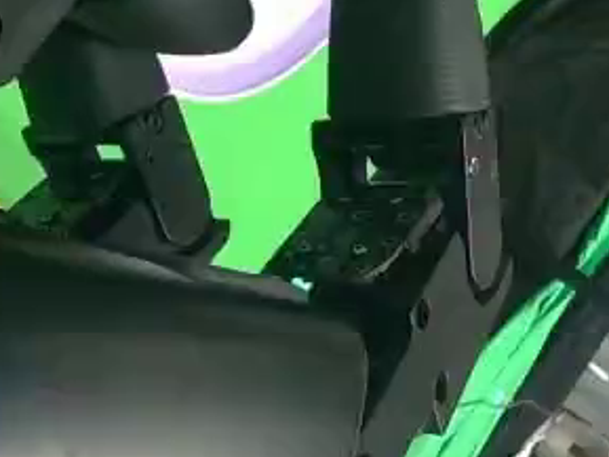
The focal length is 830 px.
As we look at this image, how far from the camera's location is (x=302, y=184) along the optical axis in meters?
0.542

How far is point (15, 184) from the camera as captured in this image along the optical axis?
0.364 metres

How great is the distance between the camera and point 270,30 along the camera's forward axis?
0.412 meters

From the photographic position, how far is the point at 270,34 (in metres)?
0.413

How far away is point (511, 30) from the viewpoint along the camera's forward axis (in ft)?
3.109
